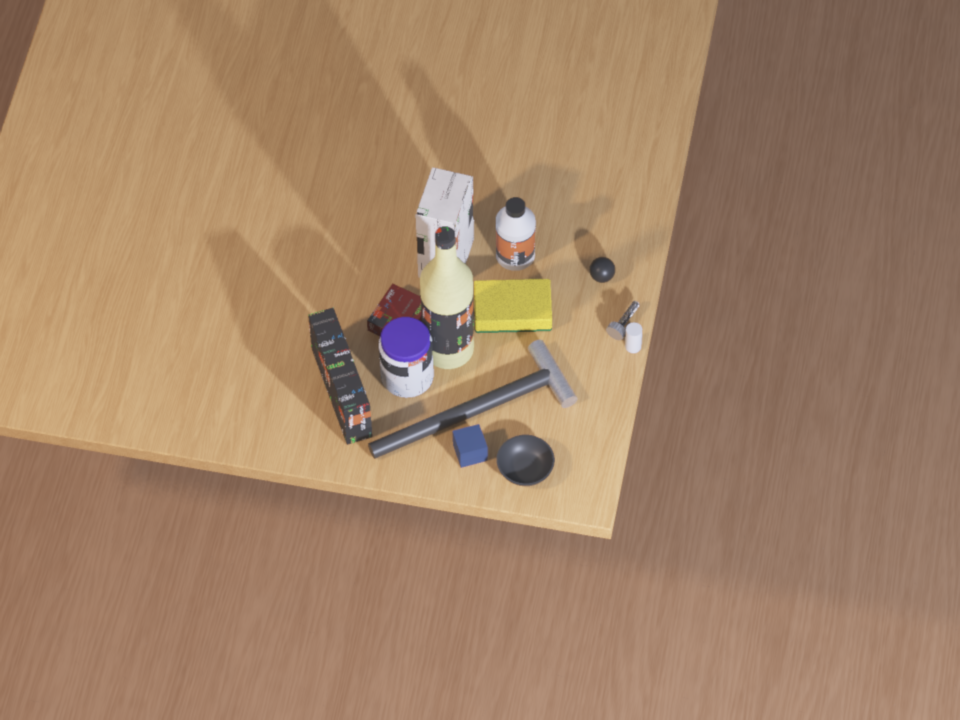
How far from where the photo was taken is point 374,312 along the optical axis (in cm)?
471.4

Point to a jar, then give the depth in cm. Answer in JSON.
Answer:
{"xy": [406, 357], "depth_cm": 457.6}

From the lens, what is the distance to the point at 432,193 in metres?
4.66

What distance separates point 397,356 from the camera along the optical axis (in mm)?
4577

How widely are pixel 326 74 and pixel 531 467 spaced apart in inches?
30.83

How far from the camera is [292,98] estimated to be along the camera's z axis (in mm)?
4958

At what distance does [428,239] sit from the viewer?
15.365 ft

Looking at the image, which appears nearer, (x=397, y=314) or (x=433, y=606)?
(x=397, y=314)

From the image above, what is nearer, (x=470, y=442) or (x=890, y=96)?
(x=470, y=442)

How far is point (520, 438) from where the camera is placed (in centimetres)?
460.4

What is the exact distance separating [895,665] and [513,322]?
107.5 centimetres

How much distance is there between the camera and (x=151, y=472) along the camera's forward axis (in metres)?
5.55

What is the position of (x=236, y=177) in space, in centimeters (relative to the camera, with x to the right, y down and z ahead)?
(-37.6, -28.2, 488.0)

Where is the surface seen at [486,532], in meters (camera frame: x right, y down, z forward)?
(0.011, 0.299, 5.478)

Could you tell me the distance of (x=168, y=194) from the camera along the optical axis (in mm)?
4864

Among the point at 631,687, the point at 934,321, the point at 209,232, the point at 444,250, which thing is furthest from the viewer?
the point at 934,321

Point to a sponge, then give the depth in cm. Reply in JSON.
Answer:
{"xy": [512, 306], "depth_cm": 471.3}

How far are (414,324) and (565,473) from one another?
1.013ft

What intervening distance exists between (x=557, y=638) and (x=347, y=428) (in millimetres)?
925
